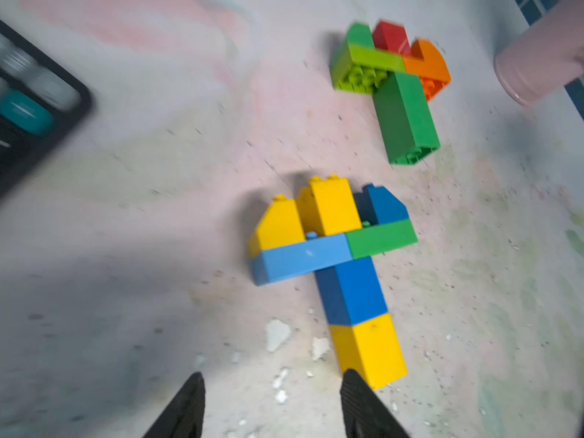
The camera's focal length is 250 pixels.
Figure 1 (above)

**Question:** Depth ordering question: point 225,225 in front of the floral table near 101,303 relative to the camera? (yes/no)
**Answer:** no

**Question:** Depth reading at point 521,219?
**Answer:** 315 millimetres

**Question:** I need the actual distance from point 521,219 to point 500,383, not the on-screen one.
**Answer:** 182 millimetres

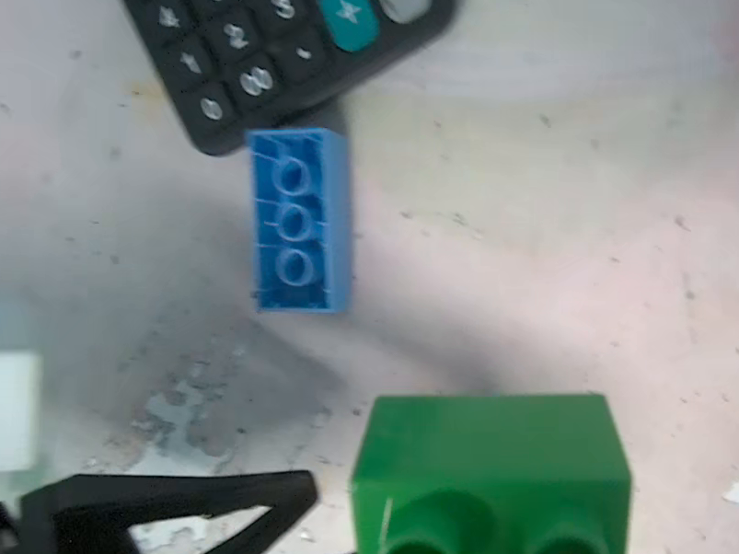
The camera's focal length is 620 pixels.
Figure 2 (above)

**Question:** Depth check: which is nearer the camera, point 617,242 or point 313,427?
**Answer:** point 617,242

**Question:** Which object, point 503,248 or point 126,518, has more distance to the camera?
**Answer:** point 503,248

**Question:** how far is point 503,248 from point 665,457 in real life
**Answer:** 99 millimetres

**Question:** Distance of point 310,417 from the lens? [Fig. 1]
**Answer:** 159 millimetres

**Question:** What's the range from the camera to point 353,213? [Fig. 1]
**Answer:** 182 millimetres

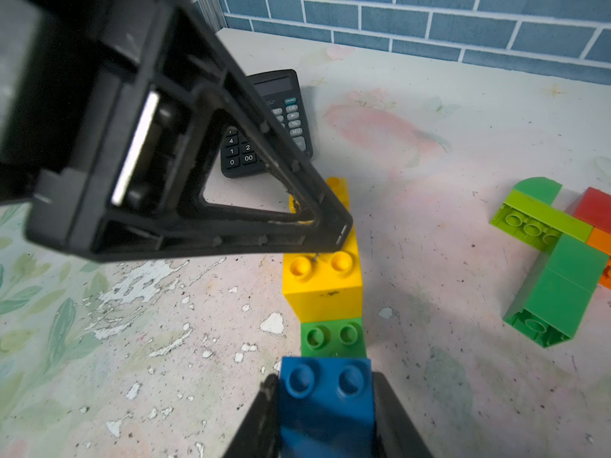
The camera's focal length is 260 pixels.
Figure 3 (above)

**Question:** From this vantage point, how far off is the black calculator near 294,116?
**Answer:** 362 millimetres

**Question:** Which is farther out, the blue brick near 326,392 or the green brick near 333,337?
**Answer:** the green brick

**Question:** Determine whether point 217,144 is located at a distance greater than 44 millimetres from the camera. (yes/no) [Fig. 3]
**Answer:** yes

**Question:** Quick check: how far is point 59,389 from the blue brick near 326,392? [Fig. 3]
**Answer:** 286 millimetres

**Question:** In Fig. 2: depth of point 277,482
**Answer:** 224 millimetres

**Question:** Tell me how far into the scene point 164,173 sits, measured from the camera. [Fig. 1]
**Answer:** 169 millimetres

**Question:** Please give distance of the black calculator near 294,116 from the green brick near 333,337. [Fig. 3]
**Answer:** 313 millimetres

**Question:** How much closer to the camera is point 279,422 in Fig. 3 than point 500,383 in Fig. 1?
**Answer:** 153 millimetres

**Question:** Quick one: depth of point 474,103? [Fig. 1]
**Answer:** 350 millimetres

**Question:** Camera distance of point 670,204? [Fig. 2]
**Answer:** 219 millimetres

